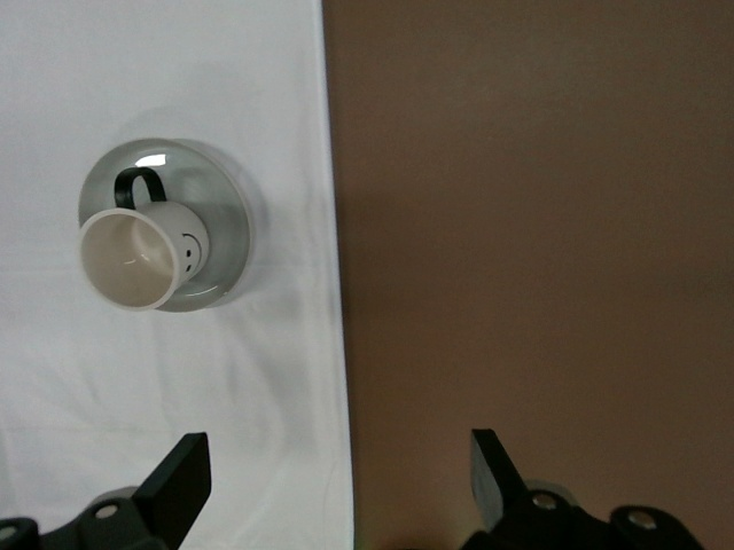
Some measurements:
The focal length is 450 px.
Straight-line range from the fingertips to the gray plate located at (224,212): 13.9 in.
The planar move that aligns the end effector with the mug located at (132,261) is 9.6 in left and 1.5 in up.
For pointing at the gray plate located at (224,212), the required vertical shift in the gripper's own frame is up.
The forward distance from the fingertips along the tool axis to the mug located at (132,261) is 12.8 in.
